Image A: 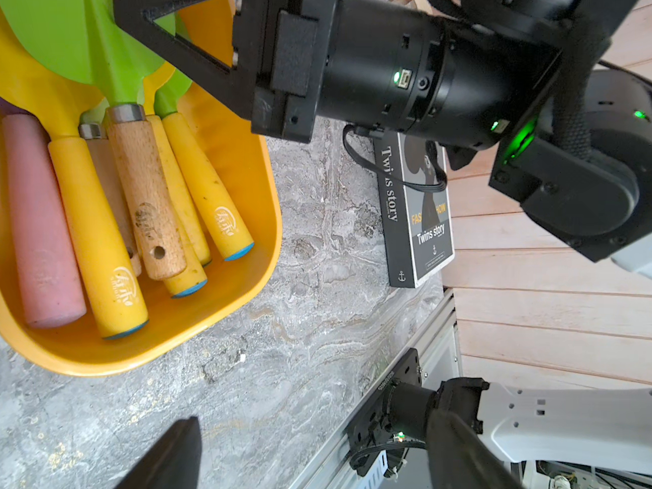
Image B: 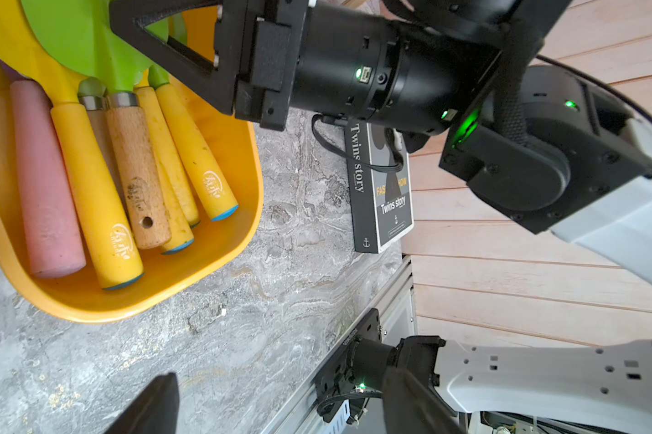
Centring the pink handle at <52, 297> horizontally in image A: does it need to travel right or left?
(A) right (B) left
A
